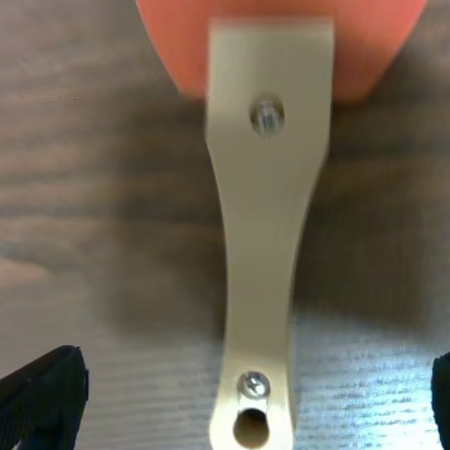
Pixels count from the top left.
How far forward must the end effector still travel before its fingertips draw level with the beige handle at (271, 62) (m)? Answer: 0.047 m.
